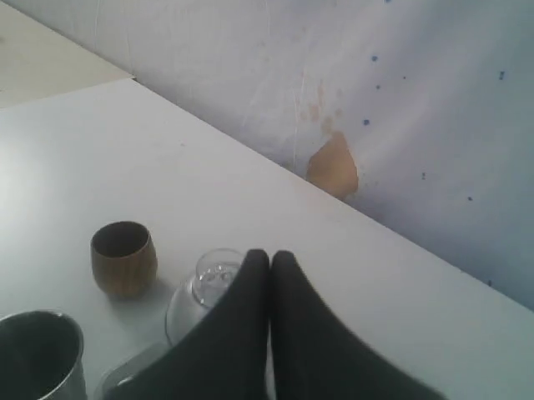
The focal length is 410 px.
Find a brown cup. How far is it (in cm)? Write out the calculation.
Pixel: (123, 252)
Edges: (124, 222), (124, 297)
Size in the image = 297 − 222 = 75 px
Physical size ≈ 8.8 cm
Depth = focal length × physical size ÷ size in the image = 410 × 8.8 ÷ 75 = 48.1 cm
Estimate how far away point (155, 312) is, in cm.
49.3
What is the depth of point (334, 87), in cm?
65.6
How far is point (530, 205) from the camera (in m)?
0.544
